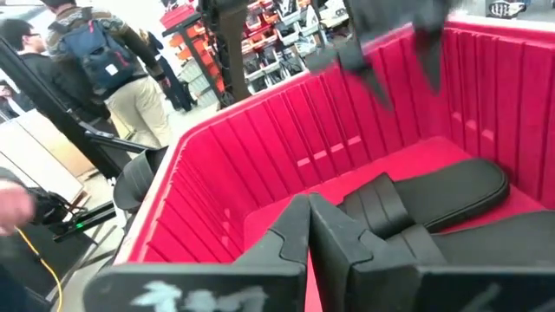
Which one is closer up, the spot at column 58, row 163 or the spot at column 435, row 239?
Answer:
spot at column 435, row 239
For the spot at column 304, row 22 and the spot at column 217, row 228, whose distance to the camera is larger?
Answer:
spot at column 304, row 22
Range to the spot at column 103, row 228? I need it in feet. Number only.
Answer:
8.6
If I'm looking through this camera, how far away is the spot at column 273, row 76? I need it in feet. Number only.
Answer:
7.6
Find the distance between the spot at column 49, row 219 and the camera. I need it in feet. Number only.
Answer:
2.5
